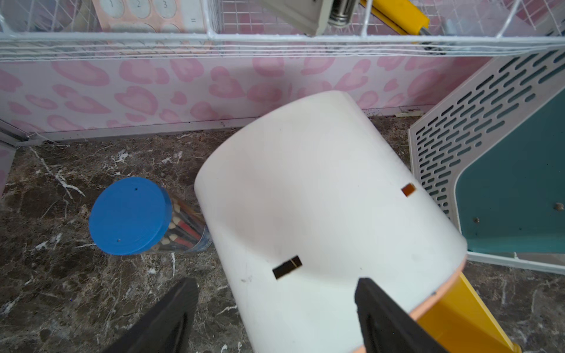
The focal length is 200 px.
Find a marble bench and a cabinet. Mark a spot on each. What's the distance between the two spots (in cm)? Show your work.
Marble bench: at (61, 290), depth: about 33.7 cm
Cabinet: at (321, 189), depth: about 15.4 cm
Gap across the image: about 43.8 cm
Depth gap = 33.7 - 15.4 = 18.3 cm
Total distance = sqrt(gap across the image^2 + depth gap^2) = sqrt(43.8^2 + 18.3^2) = 47.5 cm
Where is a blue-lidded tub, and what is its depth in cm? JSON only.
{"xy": [130, 215], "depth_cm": 18.3}
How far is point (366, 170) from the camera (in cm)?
16.1
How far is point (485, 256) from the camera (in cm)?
30.1
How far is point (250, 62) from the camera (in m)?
0.32
